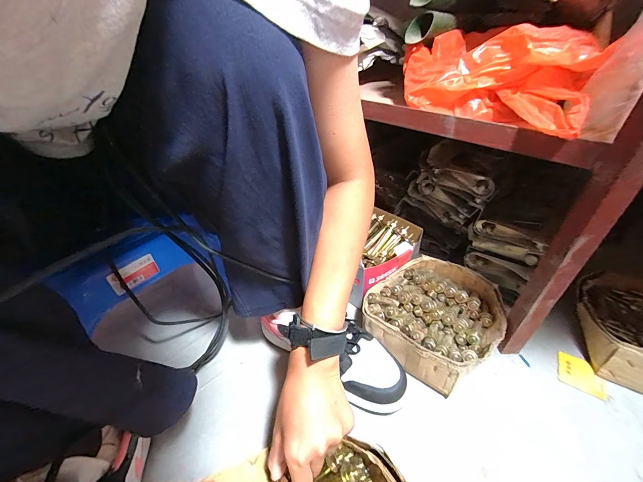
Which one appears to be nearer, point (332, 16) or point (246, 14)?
point (246, 14)

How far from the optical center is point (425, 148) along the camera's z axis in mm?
525

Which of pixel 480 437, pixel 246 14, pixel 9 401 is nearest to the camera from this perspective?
pixel 246 14

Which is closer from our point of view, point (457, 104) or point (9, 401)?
point (9, 401)

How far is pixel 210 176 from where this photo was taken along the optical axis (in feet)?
0.71

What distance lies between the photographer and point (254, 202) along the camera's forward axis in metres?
0.24

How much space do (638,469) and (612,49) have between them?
1.561ft

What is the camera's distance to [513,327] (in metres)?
0.43

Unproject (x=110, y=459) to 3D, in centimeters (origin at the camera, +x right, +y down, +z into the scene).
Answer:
(-20.1, 20.8, 27.2)

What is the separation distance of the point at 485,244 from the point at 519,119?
24.5 cm

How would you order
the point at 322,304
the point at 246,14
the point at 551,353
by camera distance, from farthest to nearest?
the point at 551,353 > the point at 322,304 > the point at 246,14

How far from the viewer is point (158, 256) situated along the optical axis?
41.6cm

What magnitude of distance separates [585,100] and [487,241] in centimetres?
27.2

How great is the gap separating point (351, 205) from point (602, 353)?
43.2 cm

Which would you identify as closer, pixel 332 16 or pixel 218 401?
pixel 332 16

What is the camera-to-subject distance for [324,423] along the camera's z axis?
26.9 cm

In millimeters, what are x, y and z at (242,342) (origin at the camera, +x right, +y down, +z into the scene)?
(-134, 173, 484)

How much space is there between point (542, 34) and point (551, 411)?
19.28 inches

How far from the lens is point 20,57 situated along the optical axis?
10.5cm

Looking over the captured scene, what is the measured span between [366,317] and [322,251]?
0.19 metres

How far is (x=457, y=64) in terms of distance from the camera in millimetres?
394

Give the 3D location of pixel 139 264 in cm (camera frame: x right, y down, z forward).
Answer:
(-25.7, 3.4, 40.3)

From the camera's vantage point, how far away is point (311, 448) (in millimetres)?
255
